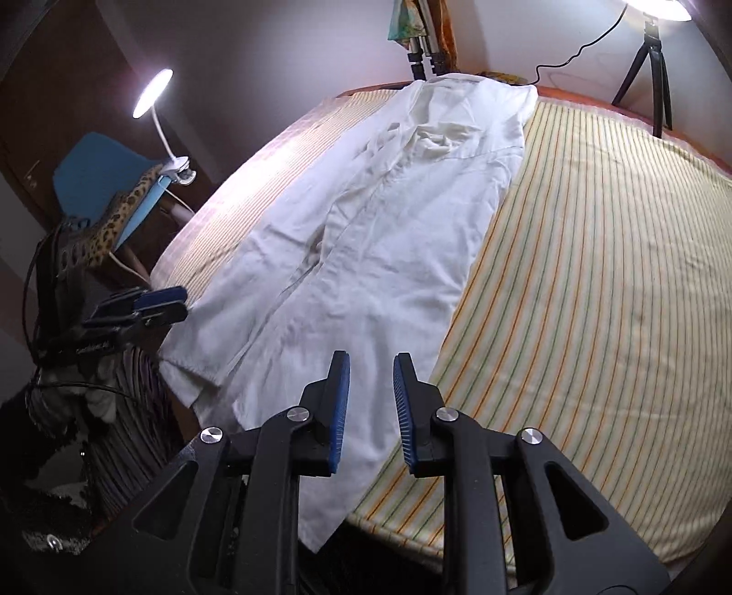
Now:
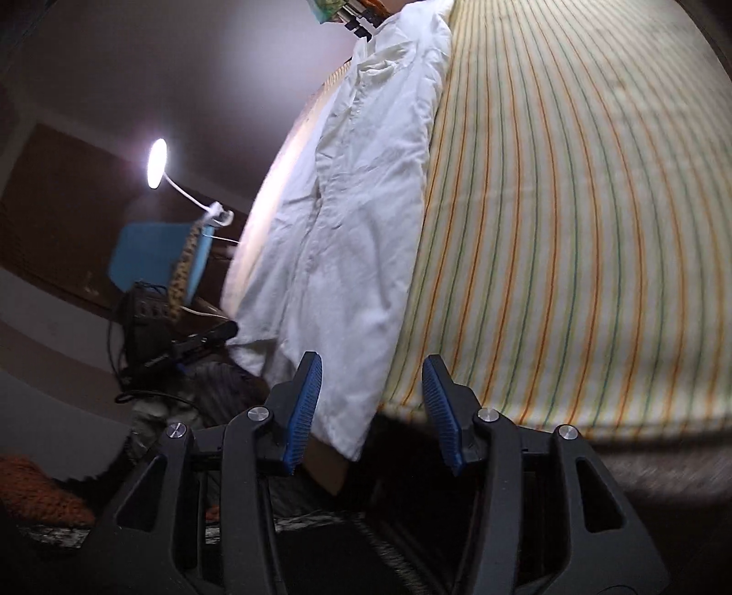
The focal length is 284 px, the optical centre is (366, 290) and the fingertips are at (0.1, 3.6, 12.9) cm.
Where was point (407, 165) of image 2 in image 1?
[439, 306]
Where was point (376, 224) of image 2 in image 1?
[386, 352]
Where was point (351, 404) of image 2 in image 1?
[326, 517]
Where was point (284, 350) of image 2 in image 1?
[236, 412]
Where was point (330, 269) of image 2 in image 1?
[314, 362]
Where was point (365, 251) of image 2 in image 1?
[365, 371]
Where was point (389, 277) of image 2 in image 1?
[389, 421]
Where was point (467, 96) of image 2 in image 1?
[515, 240]
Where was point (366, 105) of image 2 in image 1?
[407, 177]
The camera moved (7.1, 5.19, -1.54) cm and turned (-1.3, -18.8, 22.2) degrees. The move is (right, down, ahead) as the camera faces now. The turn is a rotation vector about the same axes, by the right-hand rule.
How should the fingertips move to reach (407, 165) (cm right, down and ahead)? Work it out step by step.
In image 1: (439, 306)
Lens distortion: small
Without the rotation = (439, 306) rotated by (1.3, 18.8, -22.2) degrees = (549, 248)
Disparity in x = 549 - 407 = 142 px
Pixels from centre = 549 - 366 = 183 px
Depth = (focal length * move right - pixels from centre * move ahead) / disparity = (284 * 7.1 - 183 * (-1.54)) / 142 = (2016.4 - (-281.82)) / 142 = 2298.22 / 142 = 16.2 cm
Right of the camera: about 2.5 cm
Down from the camera: about -7.7 cm
Offset = (right, down, depth) - fingertips = (2.5, -7.7, 16.2) - (0.1, 3.6, 12.9) = (2.4, -11.3, 3.3) cm
Between the fingers? no
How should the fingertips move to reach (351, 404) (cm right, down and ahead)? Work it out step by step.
In image 1: (326, 517)
Lens distortion: too large to triangulate
Depth: about 12.2 cm
Right of the camera: about -0.7 cm
Down from the camera: about 5.2 cm
Offset = (right, down, depth) - fingertips = (-0.7, 5.2, 12.2) - (0.1, 3.6, 12.9) = (-0.8, 1.6, -0.7) cm
Between the fingers? maybe
